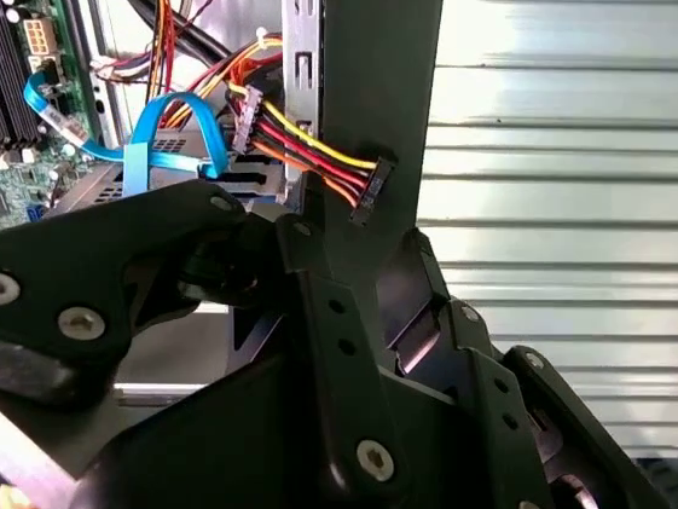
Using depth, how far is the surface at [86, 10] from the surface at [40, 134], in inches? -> Roughly 3.3 in
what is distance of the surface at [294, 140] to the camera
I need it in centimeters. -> Roughly 16.2 cm
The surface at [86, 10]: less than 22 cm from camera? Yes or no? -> No
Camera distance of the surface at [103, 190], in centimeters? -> Roughly 24.1 cm
